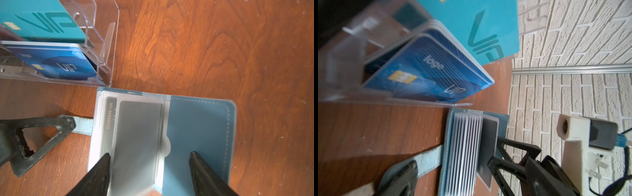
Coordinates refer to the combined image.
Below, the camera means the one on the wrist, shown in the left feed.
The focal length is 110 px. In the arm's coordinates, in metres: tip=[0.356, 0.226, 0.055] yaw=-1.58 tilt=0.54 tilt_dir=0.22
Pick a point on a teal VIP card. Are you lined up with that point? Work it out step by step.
Teal VIP card: pixel (43, 22)
Spot straight below the gripper: (154, 140)
Gap right in the picture ≈ -0.099 m
Gap up in the picture ≈ 0.115 m
Picture right, in the arm's axes = (cos(yaw), sin(yaw)) = (cos(-1.58), sin(-1.58)) = (-0.009, -1.000)
Picture up, in the arm's axes = (-sin(yaw), cos(yaw)) = (1.000, -0.009)
Move = gap right × picture right + gap up × picture up = -0.099 × (-0.009, -1.000) + 0.115 × (1.000, -0.009) = (0.116, 0.098) m
Goal = tip + move = (0.356, 0.226) + (0.116, 0.098) = (0.472, 0.324) m
Distance to move = √(0.116² + 0.098²) = 0.152 m
Lined up (within 0.02 m)? 0.152 ≥ 0.02, so no
